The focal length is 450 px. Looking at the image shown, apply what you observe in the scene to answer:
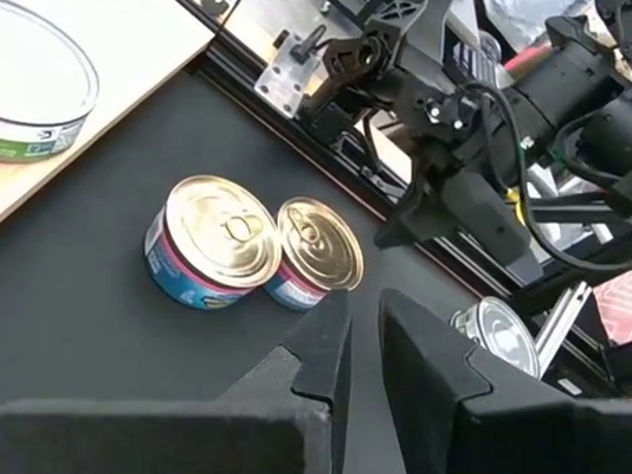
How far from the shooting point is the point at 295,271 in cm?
32.3

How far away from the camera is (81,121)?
23.5 cm

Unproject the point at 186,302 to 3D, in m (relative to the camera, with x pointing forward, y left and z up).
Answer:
(0.292, 0.084, -0.042)

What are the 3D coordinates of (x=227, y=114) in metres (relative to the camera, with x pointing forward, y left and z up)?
(0.442, 0.087, 0.120)

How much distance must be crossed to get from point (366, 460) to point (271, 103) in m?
0.34

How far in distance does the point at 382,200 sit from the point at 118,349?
13.41 inches

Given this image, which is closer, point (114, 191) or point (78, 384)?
point (78, 384)

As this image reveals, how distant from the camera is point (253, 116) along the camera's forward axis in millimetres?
469

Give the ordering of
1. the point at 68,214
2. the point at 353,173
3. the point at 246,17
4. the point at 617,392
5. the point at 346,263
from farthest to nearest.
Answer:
1. the point at 617,392
2. the point at 246,17
3. the point at 353,173
4. the point at 346,263
5. the point at 68,214

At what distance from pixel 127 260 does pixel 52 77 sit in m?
0.12

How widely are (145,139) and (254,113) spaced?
0.14 meters

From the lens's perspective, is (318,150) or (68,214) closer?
(68,214)

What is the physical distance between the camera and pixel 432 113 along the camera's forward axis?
0.30 metres

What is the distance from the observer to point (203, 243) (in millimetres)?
276

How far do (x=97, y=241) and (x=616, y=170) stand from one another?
33.7 cm

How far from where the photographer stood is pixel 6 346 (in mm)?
221

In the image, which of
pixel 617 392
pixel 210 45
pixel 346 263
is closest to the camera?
pixel 346 263

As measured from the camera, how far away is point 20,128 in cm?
21.0

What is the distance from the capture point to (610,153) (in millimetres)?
289

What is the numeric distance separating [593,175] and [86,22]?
0.37m

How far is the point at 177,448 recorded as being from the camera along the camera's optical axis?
0.03m

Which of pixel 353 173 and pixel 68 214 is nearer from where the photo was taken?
pixel 68 214

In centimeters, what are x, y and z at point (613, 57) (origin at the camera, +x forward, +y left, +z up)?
(30.4, -20.4, 12.3)
